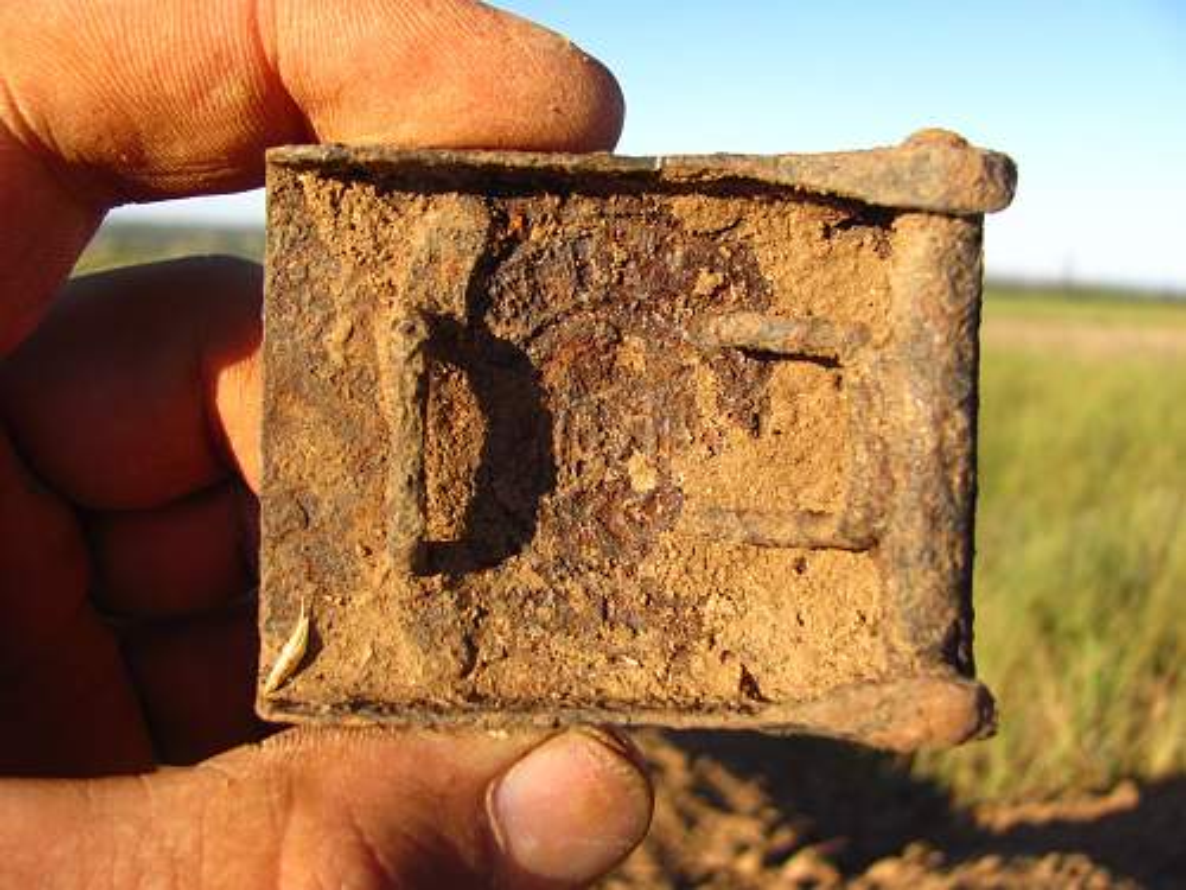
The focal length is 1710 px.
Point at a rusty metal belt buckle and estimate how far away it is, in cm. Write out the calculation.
Pixel: (622, 437)
Endpoints: (266, 437), (971, 437)
Size in the image = 971 - 266 = 705 px
True size ≈ 6.0 cm
Distance from the camera = focal length * true size / size in the image = 1710 * 6.0 / 705 = 14.6 cm
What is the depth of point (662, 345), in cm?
14.8
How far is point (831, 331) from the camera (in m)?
0.142
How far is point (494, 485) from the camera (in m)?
0.147
